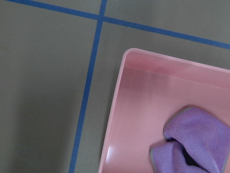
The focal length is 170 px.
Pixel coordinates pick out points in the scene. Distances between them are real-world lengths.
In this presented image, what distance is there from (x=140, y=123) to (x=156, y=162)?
0.248 ft

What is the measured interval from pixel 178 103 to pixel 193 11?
18.5 centimetres

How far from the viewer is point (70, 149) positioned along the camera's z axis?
310 millimetres

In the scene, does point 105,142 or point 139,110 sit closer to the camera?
point 105,142

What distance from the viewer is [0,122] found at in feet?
0.99

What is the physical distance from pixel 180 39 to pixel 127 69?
4.80 inches

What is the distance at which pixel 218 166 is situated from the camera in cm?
30.1

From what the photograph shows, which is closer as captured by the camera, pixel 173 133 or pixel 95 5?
pixel 173 133

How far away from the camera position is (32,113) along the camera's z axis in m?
0.30

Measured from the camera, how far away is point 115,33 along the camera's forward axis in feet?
1.04

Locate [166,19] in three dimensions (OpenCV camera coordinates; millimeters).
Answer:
(100, -130, 326)

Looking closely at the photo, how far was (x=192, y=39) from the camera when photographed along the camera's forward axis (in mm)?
330

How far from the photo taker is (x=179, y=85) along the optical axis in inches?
12.78

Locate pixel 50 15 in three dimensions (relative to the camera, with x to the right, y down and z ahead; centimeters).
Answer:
(-12.0, -13.0, 30.8)

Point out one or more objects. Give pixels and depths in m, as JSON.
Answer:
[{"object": "pink bin", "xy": [118, 118], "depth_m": 0.314}]

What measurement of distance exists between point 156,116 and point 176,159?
8.0cm

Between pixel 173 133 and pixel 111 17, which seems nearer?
pixel 173 133

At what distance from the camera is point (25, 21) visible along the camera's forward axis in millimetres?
304
